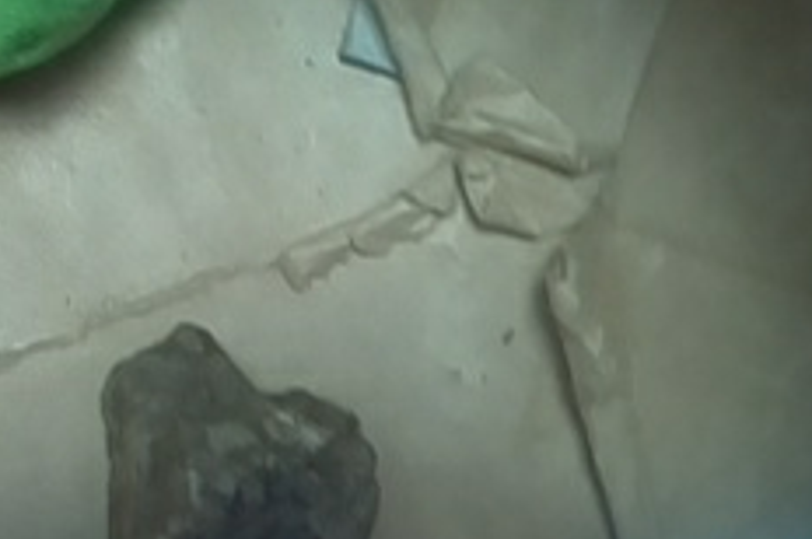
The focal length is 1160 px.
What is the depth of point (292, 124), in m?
0.145
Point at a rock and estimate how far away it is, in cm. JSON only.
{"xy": [243, 495], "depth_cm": 12.0}
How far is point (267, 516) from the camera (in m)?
0.121
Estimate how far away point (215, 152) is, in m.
0.144
